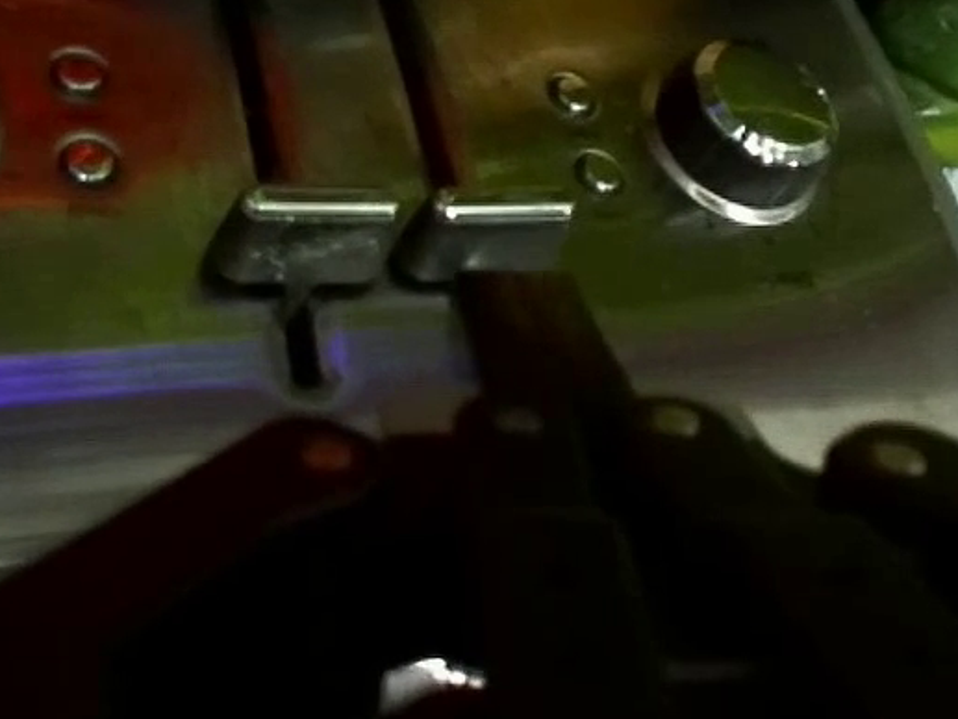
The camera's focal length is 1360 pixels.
Question: Between the round knob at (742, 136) and the image centre, which has the larger pixel x-coordinate, the centre or the object?
Answer: the object

Question: Which way, right or left, should the robot turn its wrist to bring the round knob to the middle of the picture?
Answer: right

